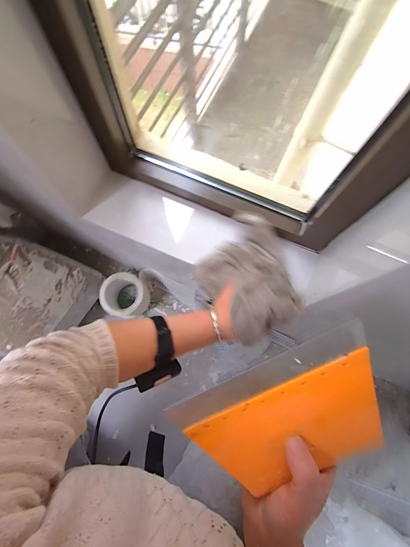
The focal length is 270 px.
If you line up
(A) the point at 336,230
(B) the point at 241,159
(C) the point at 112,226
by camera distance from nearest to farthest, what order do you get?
(A) the point at 336,230, (C) the point at 112,226, (B) the point at 241,159

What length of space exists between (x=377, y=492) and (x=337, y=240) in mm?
579

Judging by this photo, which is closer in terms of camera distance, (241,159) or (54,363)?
(54,363)

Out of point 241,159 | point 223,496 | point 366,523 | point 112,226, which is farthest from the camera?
point 241,159

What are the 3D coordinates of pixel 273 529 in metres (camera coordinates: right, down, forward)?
(0.060, 0.224, 0.234)

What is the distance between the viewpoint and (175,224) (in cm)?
52.9

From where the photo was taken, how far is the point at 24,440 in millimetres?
193

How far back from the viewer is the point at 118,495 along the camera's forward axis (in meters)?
0.245

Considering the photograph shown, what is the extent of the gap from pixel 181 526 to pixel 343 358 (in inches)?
9.12

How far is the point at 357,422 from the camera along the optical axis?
0.230 m

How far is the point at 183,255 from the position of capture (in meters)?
0.509

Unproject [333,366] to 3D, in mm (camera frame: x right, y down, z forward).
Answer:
(103, 75, 215)

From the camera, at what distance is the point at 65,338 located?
0.295 metres

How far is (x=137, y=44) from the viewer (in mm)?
833

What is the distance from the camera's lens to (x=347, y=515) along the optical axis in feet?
1.969

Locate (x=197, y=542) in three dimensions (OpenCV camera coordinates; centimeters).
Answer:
(-0.7, 25.2, 25.2)

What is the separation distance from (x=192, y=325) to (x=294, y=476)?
0.742ft

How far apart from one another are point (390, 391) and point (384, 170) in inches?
26.76

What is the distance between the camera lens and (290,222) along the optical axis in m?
0.499

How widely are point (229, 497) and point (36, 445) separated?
0.724ft

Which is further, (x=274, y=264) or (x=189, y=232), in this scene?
(x=189, y=232)

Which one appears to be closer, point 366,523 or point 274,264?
point 274,264

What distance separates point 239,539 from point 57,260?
61.9cm
